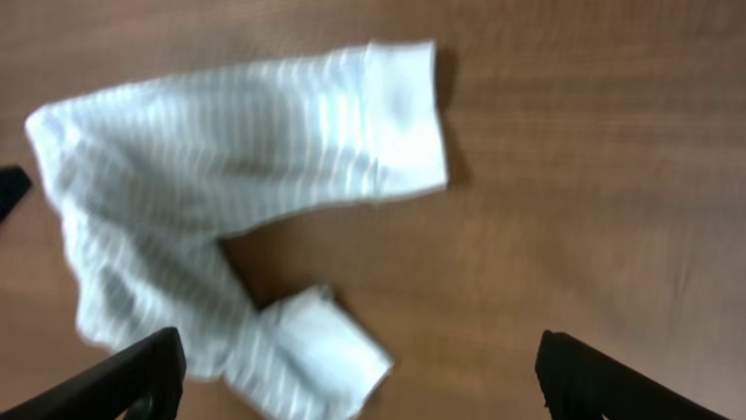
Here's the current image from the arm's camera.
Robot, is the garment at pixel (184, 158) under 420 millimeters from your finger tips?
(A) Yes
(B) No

A

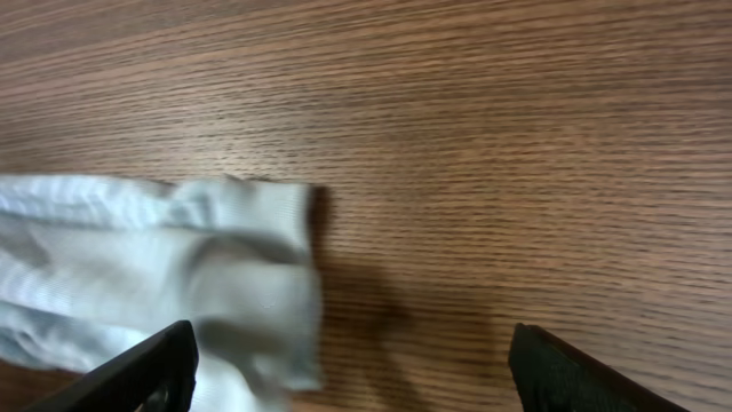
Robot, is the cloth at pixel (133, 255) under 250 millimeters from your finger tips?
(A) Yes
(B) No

A

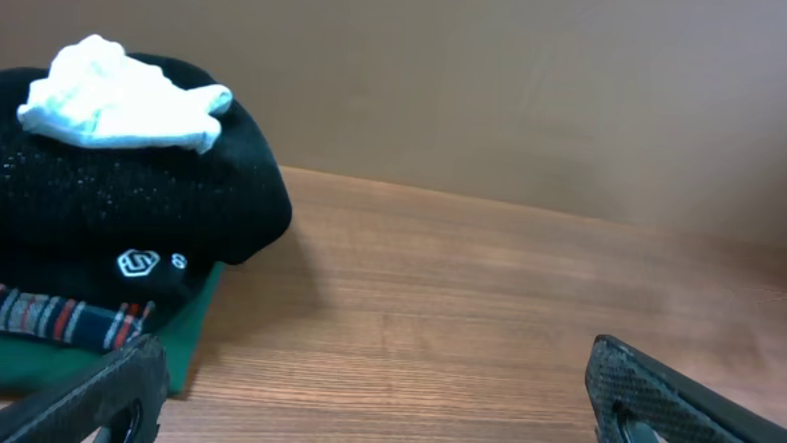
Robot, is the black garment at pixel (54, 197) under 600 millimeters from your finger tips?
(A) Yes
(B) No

A

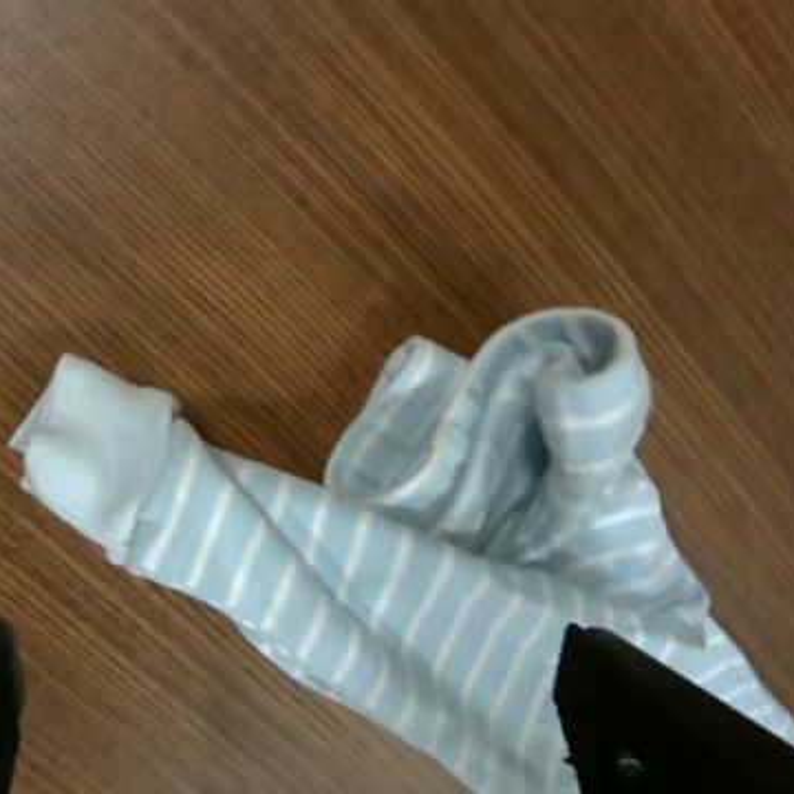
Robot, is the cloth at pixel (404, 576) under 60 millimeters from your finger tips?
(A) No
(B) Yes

A

